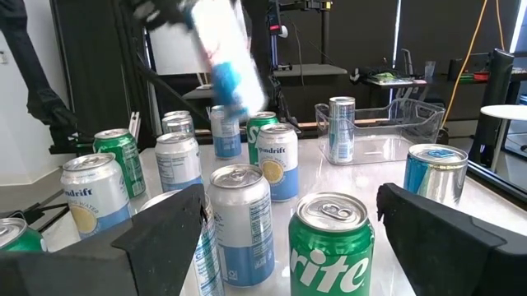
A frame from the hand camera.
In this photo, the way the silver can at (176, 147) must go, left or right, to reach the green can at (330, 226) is right.
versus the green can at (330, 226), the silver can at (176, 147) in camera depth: farther
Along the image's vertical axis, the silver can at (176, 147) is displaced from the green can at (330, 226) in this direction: up.
